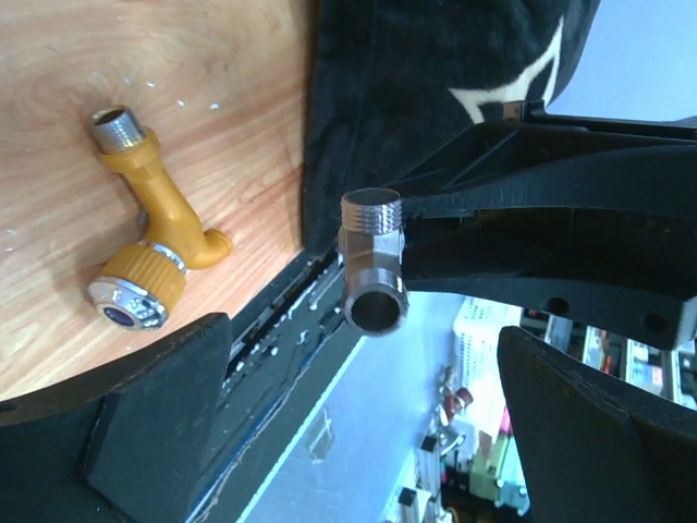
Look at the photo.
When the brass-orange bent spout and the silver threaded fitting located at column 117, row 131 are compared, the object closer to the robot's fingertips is the brass-orange bent spout.
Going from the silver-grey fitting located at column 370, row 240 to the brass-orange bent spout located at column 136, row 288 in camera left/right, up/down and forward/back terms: 107 mm left, 19 mm down and 64 mm forward.
